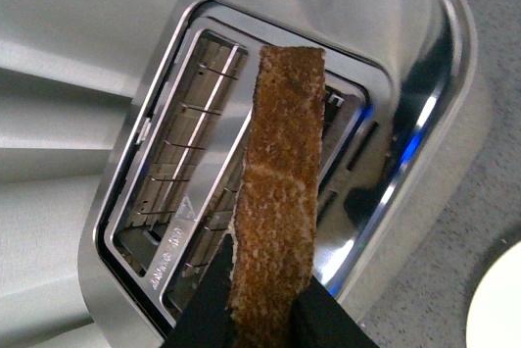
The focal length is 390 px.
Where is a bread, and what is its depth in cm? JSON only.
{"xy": [273, 224], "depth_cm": 7.7}
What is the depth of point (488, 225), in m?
0.268
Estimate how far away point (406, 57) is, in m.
0.139
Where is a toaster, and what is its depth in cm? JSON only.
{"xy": [391, 24], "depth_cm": 14.3}
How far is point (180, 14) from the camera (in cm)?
20.9
